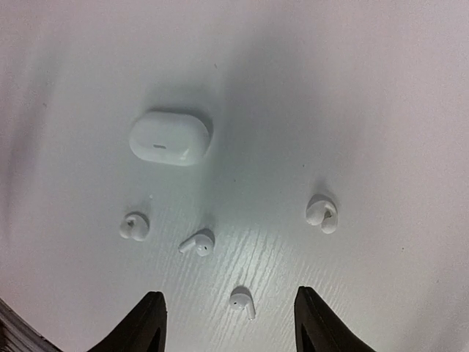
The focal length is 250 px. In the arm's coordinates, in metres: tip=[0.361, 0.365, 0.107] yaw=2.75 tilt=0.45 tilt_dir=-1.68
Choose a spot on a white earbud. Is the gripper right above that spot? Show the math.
White earbud: at (321, 213)
Where the gripper would land: (245, 235)
Offset right in the picture: about 0.061 m
Offset up in the picture: about 0.018 m
Picture right, in the arm's axes = (cos(yaw), sin(yaw)) = (cos(2.75), sin(2.75)) = (-0.924, 0.382)
Picture up, in the arm's axes = (-sin(yaw), cos(yaw)) = (-0.382, -0.924)
Move = offset right * picture right + offset up * picture up = 0.061 * (-0.924, 0.382) + 0.018 * (-0.382, -0.924) = (-0.063, 0.007) m
Target = tip + move = (0.361, 0.365) + (-0.063, 0.007) = (0.298, 0.372) m
Distance to move = sqrt((-0.063)^2 + 0.007^2) = 0.063 m
Lined up (within 0.02 m)? 0.063 >= 0.02, so no
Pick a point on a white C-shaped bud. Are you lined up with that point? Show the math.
White C-shaped bud: at (239, 301)
Where the gripper would land: (245, 235)
Offset right in the picture: about -0.005 m
Offset up in the picture: about -0.062 m
Picture right, in the arm's axes = (cos(yaw), sin(yaw)) = (cos(2.75), sin(2.75)) = (-0.924, 0.382)
Picture up, in the arm's axes = (-sin(yaw), cos(yaw)) = (-0.382, -0.924)
Move = offset right * picture right + offset up * picture up = -0.005 * (-0.924, 0.382) + (-0.062) * (-0.382, -0.924) = (0.028, 0.055) m
Target = tip + move = (0.361, 0.365) + (0.028, 0.055) = (0.389, 0.420) m
Distance to move = sqrt(0.028^2 + 0.055^2) = 0.062 m
Lined up (within 0.02 m)? 0.062 >= 0.02, so no
